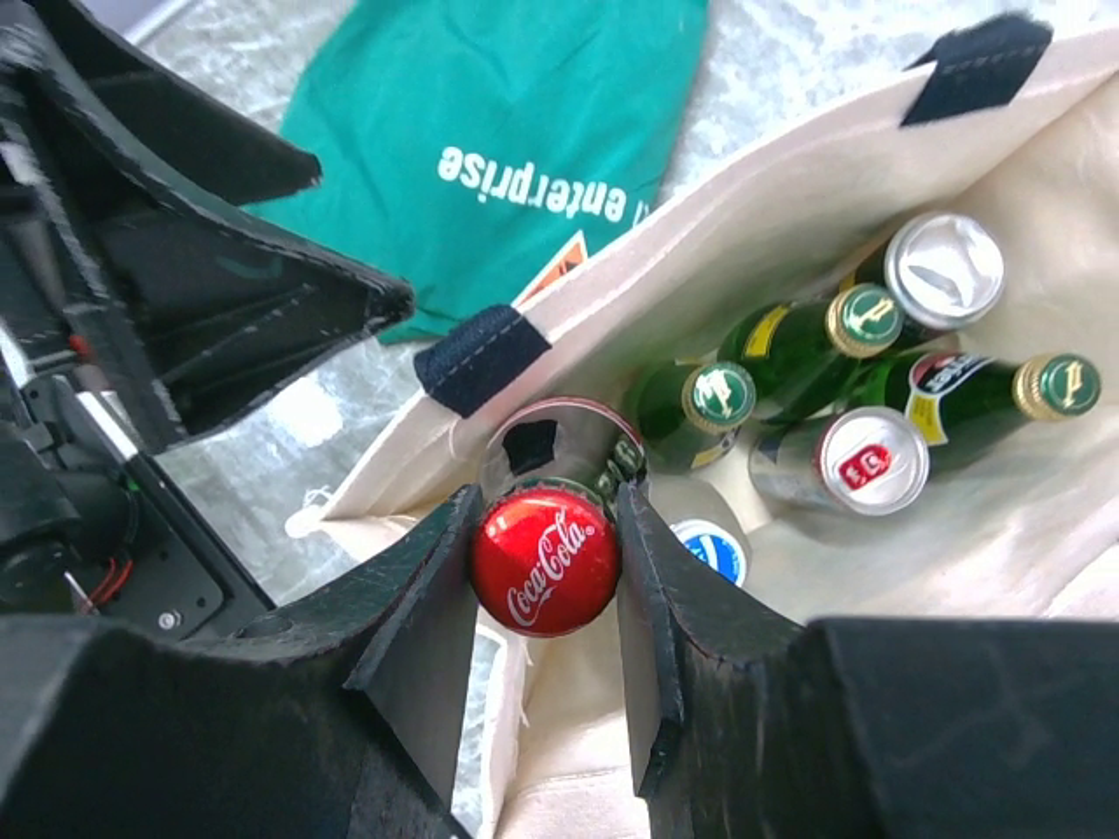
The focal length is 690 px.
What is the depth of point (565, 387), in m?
0.260
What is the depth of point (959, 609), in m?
0.256
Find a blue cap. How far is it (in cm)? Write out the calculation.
Pixel: (717, 549)
Opposite edges: (680, 522), (747, 570)
Size in pixels = √((747 - 680)² + (570 - 522)²) = 82 px
Actual size ≈ 3.0 cm
Distance = focal length · actual size / size in pixels = 690 · 3.0 / 82 = 25.2 cm
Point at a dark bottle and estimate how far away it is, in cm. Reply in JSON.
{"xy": [966, 401], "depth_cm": 32.5}
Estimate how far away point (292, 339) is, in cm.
19.7
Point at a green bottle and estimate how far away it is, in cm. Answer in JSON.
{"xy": [801, 348], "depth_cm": 32.5}
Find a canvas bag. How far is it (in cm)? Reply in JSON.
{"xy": [1020, 156], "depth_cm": 30.2}
